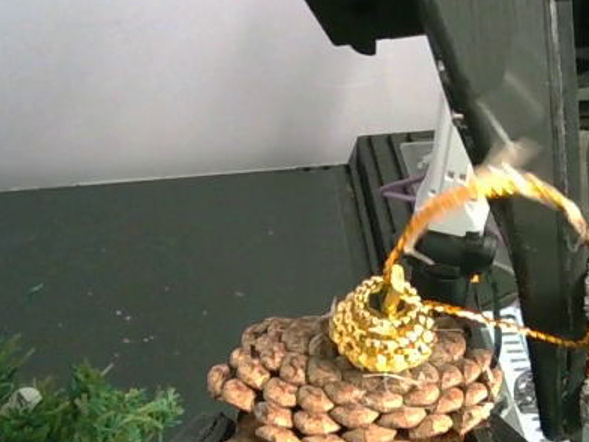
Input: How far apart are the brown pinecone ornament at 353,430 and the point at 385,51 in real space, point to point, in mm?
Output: Looks like 767 millimeters.
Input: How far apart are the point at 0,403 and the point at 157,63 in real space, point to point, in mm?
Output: Looks like 581 millimeters.
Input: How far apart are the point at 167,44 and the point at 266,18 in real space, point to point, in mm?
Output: Looks like 130 millimeters.
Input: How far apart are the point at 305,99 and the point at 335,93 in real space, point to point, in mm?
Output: Looks like 43 millimeters.
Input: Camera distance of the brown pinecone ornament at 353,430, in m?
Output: It's about 0.08 meters away.
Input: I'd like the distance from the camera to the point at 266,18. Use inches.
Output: Maybe 30 inches.
